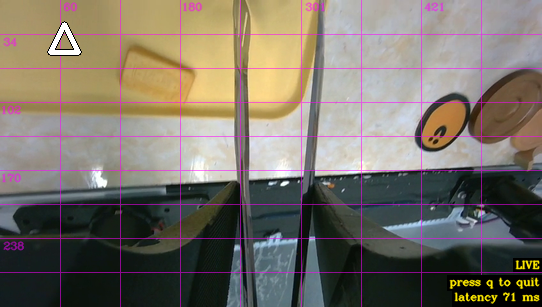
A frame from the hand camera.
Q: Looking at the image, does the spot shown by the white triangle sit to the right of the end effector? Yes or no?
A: No.
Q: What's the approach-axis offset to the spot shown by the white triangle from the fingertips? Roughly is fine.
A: Approximately 12 centimeters.
